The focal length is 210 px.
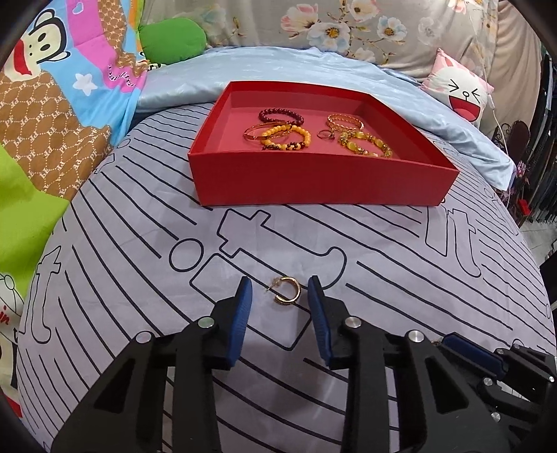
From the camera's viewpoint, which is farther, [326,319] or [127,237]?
[127,237]

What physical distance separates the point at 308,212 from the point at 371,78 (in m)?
0.737

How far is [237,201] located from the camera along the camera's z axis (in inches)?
6.38

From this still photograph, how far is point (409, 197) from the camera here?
172 mm

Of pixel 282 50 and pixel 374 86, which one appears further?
pixel 282 50

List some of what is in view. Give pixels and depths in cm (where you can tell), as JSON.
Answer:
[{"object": "orange bead bracelet", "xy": [286, 136]}, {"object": "red box", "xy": [313, 181], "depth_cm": 15.0}, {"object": "gold hoop earring", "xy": [286, 290]}, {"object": "pale blue blanket", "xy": [279, 66], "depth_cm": 44.9}, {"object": "thin gold bangle", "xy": [252, 134]}, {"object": "cartoon quilt", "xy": [63, 86]}]

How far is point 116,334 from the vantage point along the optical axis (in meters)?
0.093

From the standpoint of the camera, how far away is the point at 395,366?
62 mm

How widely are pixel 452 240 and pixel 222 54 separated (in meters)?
0.985

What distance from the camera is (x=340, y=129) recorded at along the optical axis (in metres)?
0.273

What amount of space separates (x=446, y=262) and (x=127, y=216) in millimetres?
283

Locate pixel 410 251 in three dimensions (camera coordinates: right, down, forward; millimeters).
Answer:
(106, 20, 149)

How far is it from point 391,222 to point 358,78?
54.2 cm

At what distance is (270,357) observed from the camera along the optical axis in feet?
0.329

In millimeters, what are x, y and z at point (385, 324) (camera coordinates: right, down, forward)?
(67, 62, 113)

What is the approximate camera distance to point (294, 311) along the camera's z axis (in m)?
0.118

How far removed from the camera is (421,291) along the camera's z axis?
0.418 ft

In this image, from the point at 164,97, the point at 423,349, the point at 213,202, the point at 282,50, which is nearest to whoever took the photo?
the point at 423,349
